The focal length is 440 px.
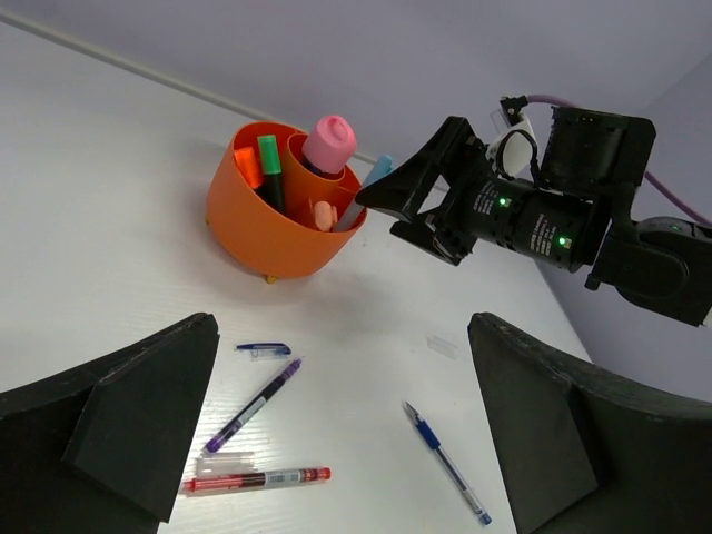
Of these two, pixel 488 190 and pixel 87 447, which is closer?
pixel 87 447

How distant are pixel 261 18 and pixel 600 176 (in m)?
0.452

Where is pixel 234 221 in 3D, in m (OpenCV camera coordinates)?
(-0.113, -0.046, 0.393)

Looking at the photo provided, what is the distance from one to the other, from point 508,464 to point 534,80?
0.741 meters

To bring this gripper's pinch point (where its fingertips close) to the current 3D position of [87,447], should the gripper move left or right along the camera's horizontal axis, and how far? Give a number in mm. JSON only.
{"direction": "left", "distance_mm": 45}

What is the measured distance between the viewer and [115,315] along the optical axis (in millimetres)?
336

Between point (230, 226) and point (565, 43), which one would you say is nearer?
point (230, 226)

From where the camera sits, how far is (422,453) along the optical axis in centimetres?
42.6

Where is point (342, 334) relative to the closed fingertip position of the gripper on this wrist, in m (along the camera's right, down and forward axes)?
(-0.012, 0.048, 0.310)

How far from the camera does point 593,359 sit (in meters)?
0.810

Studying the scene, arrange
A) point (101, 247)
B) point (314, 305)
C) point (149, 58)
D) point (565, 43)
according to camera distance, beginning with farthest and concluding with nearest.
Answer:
point (565, 43) > point (149, 58) > point (314, 305) > point (101, 247)

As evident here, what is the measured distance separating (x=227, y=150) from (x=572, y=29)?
0.570m

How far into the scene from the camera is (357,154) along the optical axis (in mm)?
748

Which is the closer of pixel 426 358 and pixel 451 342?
pixel 426 358

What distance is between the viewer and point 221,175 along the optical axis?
0.391 m

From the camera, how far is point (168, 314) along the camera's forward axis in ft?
1.187

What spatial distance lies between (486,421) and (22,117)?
568mm

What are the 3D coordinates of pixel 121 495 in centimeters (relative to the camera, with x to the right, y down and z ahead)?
(-5.1, 4.8, 9.2)

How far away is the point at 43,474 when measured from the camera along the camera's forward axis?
70 millimetres

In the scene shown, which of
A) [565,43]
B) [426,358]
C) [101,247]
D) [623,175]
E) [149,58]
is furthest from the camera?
[565,43]

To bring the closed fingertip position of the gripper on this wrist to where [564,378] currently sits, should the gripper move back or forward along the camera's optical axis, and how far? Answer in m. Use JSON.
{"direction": "back", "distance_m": 0.063}

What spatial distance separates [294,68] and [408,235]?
312 mm

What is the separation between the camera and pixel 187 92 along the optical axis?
58.8cm

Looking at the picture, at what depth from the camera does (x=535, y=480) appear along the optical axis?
0.098 m

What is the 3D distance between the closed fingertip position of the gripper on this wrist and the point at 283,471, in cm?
23.4

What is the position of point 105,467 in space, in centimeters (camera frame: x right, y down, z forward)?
(-5.1, 3.9, 8.6)

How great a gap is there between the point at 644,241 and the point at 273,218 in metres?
0.285
